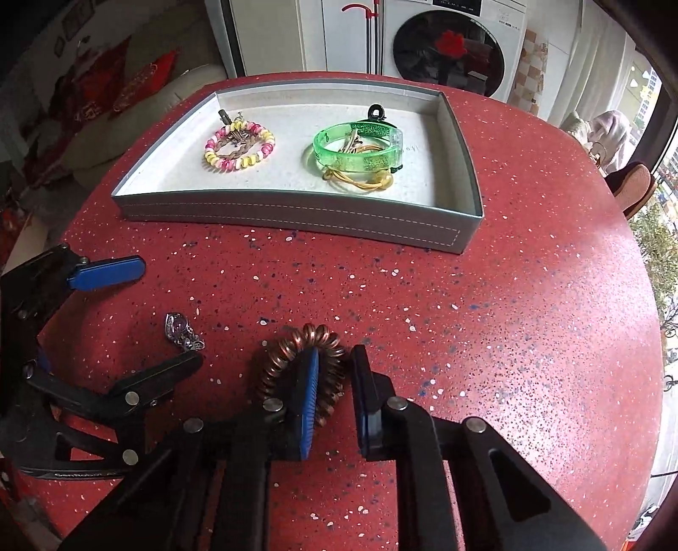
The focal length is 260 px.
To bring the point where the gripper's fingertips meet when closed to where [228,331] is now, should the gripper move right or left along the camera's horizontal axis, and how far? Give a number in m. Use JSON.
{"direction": "left", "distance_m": 0.060}

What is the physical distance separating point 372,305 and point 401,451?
0.089 metres

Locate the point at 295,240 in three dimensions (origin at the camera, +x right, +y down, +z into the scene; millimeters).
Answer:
(-23, -31, 165)

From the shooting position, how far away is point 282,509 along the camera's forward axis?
95 millimetres

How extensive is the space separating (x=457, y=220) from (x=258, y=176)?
0.155 meters

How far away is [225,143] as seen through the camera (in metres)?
0.223

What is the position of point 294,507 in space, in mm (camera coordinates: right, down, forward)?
(-19, 109, 95)

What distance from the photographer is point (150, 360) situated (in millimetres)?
133

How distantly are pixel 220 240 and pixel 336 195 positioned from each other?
0.299ft

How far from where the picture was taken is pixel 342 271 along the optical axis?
0.153m

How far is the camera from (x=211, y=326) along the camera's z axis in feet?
0.465

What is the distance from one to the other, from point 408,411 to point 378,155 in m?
0.158

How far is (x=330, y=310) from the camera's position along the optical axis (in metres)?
0.143

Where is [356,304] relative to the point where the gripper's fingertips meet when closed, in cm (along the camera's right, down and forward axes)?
(1.3, -2.8, 1.4)

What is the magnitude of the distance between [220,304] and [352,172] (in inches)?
4.97

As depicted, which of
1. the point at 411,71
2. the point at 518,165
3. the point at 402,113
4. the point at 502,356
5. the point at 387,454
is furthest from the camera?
the point at 411,71

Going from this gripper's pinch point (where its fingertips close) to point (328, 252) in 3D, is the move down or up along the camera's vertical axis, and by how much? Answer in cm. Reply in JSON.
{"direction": "up", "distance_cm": 5.9}

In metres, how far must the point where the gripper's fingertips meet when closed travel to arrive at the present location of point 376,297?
0.043

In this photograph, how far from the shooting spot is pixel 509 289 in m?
0.142

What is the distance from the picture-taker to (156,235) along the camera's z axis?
180 mm

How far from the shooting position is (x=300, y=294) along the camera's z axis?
14.8 cm

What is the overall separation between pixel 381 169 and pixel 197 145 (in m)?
0.216

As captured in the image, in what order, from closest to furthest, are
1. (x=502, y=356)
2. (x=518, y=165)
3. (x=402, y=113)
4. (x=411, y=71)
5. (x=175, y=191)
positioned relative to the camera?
(x=502, y=356) < (x=175, y=191) < (x=518, y=165) < (x=402, y=113) < (x=411, y=71)

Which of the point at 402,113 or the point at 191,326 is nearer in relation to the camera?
the point at 191,326

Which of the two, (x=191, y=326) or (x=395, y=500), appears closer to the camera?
(x=395, y=500)

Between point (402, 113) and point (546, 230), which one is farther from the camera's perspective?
point (402, 113)

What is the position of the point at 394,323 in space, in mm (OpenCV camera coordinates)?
(34, 18, 137)
